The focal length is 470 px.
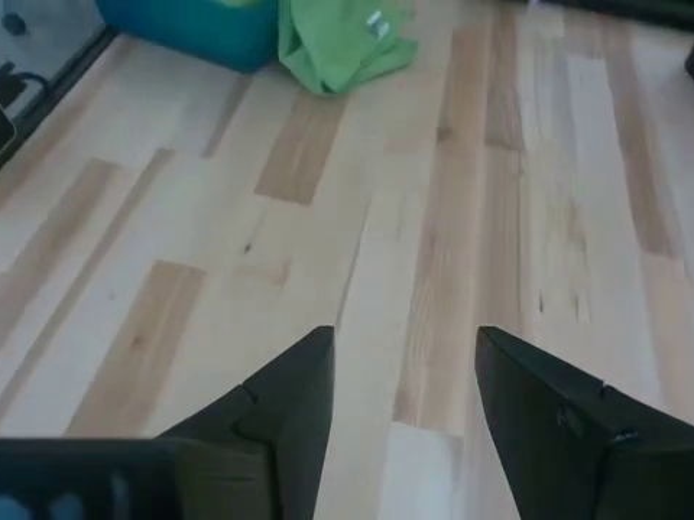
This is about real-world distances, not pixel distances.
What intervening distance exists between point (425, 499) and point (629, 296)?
216mm

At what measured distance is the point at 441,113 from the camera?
0.44m

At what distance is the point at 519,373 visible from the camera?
0.08 m

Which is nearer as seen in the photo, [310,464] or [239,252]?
[310,464]

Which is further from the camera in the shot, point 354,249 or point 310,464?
point 354,249

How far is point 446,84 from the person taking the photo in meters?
0.46

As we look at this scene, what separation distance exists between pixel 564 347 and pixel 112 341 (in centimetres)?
29.4

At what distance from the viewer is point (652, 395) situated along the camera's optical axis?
0.30m

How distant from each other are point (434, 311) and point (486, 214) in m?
0.10

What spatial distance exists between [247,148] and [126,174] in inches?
3.74

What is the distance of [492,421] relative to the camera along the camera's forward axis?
0.09 metres

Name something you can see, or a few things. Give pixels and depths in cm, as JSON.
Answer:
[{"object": "dark teal tray", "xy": [187, 29], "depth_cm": 42.8}]

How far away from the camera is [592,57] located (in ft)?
1.71

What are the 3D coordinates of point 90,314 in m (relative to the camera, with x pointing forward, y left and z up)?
(0.299, 0.162, -0.034)

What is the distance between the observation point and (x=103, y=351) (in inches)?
11.31

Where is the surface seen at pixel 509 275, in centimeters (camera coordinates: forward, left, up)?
(34.4, -12.1, -1.1)

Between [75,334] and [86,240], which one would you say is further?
[86,240]

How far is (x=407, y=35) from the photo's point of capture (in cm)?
50.6
